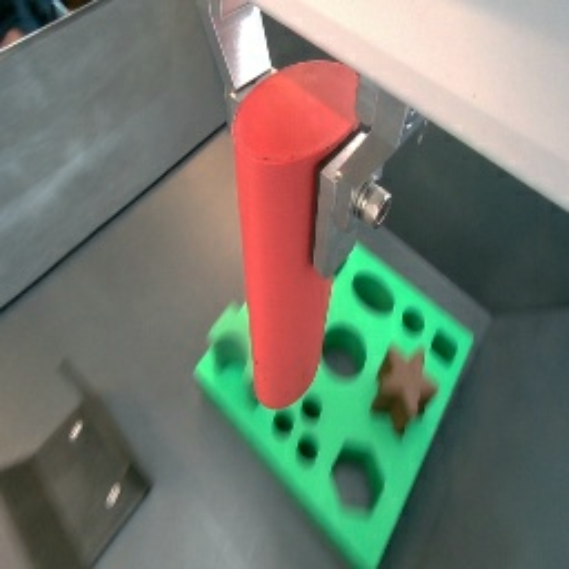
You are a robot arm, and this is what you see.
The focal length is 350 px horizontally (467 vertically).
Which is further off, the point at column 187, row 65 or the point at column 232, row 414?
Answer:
the point at column 187, row 65
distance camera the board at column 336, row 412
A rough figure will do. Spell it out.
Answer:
three hundred sixty-three millimetres
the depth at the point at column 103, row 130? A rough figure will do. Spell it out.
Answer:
five hundred twenty-two millimetres
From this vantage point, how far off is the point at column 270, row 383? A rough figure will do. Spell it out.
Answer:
two hundred six millimetres
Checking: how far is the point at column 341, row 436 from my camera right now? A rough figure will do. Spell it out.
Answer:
three hundred fifty-two millimetres
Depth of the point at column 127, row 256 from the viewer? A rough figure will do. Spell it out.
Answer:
five hundred eight millimetres
